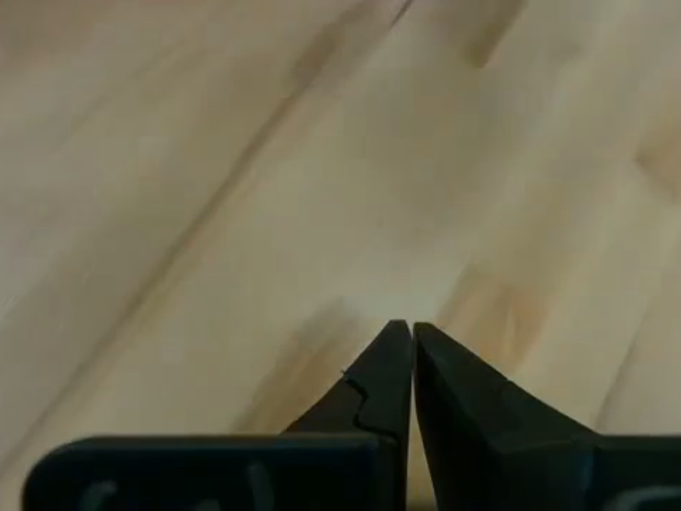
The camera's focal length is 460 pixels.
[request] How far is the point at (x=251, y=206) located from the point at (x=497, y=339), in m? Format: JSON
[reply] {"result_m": 0.113}
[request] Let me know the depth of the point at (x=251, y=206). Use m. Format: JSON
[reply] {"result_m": 0.178}
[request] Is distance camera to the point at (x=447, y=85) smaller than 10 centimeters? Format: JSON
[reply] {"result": false}
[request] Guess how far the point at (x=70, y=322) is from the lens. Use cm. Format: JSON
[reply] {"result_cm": 16.3}
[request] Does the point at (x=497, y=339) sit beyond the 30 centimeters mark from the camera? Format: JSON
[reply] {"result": false}
